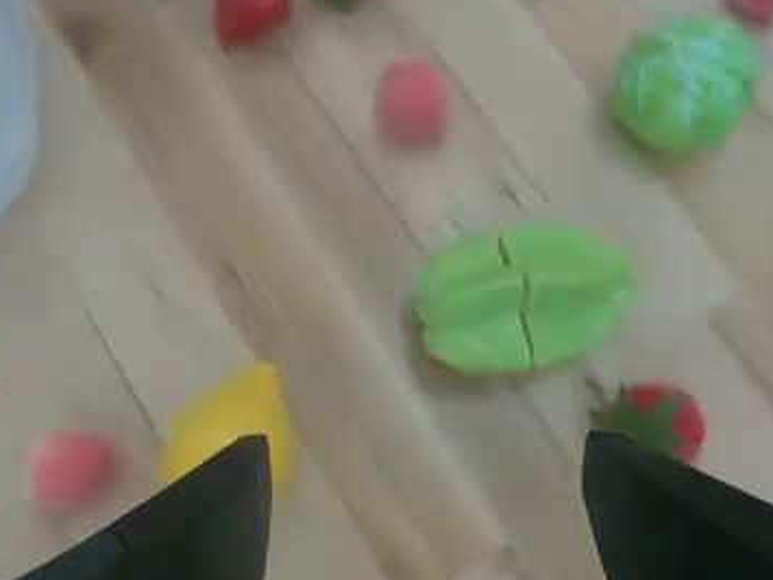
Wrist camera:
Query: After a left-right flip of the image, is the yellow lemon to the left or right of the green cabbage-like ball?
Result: right
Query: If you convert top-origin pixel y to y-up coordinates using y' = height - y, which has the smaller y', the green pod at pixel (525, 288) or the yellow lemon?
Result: the yellow lemon
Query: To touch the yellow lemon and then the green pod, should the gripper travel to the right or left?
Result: right
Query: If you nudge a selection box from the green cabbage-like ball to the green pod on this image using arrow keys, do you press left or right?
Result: left
